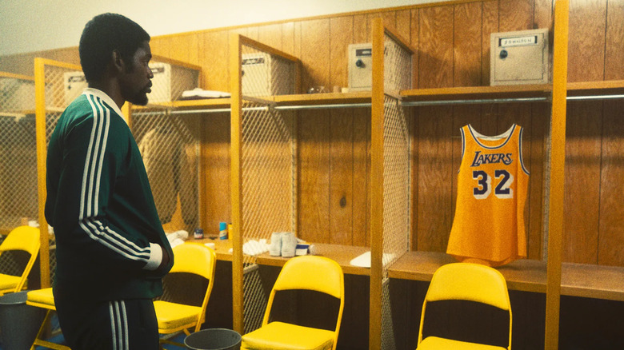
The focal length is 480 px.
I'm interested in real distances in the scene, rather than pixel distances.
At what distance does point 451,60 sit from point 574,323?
175cm

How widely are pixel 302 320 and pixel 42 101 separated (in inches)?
93.9

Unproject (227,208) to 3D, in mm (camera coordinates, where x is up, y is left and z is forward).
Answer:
(-269, 667, 3771)

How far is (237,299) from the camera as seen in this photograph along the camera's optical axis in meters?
2.79

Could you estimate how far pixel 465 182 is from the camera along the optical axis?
2637 millimetres

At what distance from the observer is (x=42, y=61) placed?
325cm

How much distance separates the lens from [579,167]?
109 inches

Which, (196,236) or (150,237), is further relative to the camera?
(196,236)

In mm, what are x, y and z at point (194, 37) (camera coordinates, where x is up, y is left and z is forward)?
(1112, 950, 3865)

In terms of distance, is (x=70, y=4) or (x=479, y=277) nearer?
(x=479, y=277)

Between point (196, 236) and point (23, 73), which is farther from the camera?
point (23, 73)

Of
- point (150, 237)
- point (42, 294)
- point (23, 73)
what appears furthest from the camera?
point (23, 73)

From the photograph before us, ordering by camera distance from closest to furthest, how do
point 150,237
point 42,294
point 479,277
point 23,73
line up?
point 150,237
point 479,277
point 42,294
point 23,73

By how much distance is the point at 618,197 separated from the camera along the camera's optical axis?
107 inches

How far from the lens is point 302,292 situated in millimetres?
3449

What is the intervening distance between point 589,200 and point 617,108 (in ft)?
1.77

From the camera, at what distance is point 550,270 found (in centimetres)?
224

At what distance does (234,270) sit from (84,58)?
5.67ft

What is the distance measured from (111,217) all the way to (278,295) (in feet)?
7.57

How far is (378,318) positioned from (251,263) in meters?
0.91

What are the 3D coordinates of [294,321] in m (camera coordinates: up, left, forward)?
(-1.07, 0.13, 3.47)

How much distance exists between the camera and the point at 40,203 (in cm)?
338

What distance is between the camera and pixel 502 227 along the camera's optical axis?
2557 millimetres
